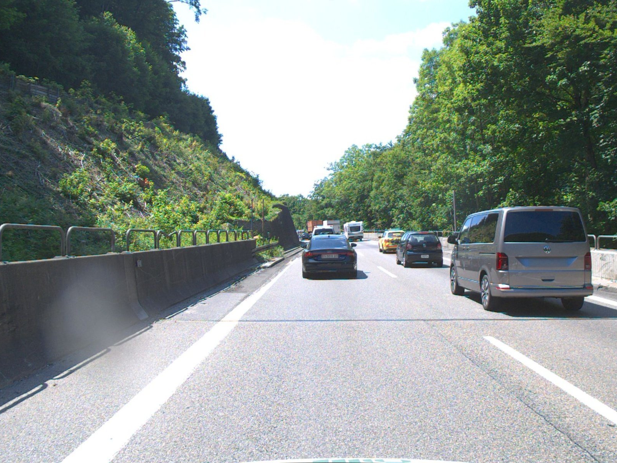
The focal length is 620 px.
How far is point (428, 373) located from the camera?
273 inches

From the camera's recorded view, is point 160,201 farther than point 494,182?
No

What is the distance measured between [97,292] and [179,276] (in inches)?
206

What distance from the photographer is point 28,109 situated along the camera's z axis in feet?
133

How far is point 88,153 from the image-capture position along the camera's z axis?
40087 millimetres

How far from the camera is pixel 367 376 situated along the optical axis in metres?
6.77

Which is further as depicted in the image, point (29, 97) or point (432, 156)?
point (432, 156)

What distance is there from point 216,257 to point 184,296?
5.41m

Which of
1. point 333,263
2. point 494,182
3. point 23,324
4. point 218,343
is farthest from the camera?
point 494,182

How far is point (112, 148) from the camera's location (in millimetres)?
41457

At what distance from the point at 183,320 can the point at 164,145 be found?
4388 cm

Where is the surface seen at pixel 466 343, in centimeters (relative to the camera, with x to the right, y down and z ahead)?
(221, 150, 868)

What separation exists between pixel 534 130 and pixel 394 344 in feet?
92.0

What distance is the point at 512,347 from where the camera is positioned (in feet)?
27.4

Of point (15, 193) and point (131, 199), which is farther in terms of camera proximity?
point (131, 199)

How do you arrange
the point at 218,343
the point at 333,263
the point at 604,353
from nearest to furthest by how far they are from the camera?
the point at 604,353 → the point at 218,343 → the point at 333,263

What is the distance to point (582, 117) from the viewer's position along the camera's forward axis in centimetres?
2592

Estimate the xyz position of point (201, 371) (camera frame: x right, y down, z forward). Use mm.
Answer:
(-1193, 1481, 6968)

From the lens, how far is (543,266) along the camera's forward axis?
35.6 feet

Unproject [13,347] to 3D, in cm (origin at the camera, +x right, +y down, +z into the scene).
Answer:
(-310, 117, 666)

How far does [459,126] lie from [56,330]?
39.6 metres

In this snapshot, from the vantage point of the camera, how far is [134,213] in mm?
35221

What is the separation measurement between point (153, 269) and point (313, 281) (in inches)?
337
